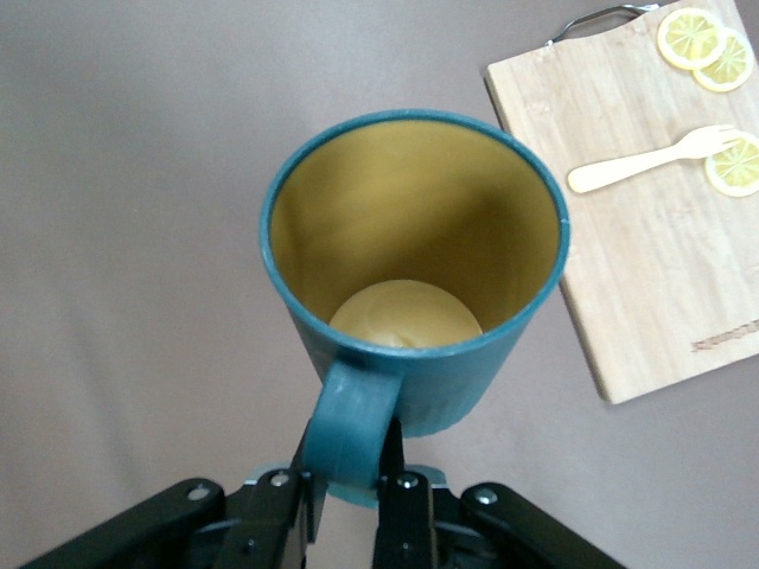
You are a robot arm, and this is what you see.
1. Pulled directly away from the camera, would the cup at (x=433, y=198) lead the way ahead of the handle at (x=346, y=433)? Format: JSON
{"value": "yes"}
2. If the camera may only move in a straight line, which of the cup at (x=433, y=198) or the handle at (x=346, y=433) is the longer trip to bump? Format: JSON
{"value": "the cup"}
3. Lit by the same flash from equal distance, which of the cup at (x=433, y=198) or the handle at (x=346, y=433) would block more of the light? Format: JSON
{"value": "the cup"}
